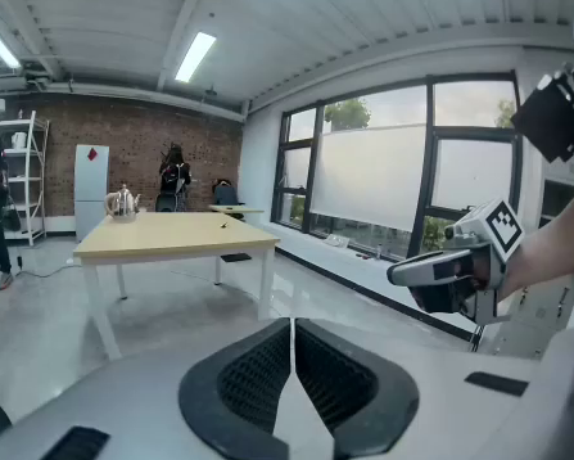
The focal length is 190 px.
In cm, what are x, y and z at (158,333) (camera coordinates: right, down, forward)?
(-88.0, 71.2, 109.3)

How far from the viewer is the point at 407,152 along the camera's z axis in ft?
6.08

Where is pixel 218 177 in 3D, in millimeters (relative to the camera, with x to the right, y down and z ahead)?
(-1481, -1133, 3993)

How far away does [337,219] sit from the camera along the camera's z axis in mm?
2731

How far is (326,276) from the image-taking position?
8.049 ft

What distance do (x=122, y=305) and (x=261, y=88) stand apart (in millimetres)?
3735

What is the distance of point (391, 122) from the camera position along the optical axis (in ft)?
6.46

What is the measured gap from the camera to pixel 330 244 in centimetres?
261.0

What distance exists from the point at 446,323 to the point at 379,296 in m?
0.71

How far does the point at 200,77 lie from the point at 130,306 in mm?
3399

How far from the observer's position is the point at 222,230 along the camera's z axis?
3.755ft

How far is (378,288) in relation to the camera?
191.4 cm

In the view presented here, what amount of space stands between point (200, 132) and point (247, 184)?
1.45 m

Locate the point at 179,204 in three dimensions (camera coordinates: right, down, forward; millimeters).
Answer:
(-1597, -370, 2632)

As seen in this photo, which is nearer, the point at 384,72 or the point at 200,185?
the point at 384,72

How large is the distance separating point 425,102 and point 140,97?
421.9 centimetres

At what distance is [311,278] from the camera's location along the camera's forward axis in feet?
7.82

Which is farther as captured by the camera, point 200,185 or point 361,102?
point 200,185

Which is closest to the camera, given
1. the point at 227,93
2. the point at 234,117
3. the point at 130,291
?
the point at 130,291

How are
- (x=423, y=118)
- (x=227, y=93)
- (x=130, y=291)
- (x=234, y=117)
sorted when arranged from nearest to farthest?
1. (x=130, y=291)
2. (x=423, y=118)
3. (x=227, y=93)
4. (x=234, y=117)

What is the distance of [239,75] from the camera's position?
2558 mm

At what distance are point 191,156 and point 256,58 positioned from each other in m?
2.23

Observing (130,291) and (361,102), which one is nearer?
(130,291)
